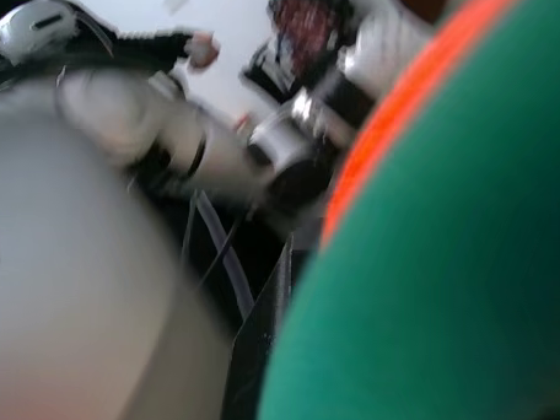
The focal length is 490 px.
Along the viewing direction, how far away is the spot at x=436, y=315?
64 mm

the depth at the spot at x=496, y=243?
60 mm

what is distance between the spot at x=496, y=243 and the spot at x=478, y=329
12 mm

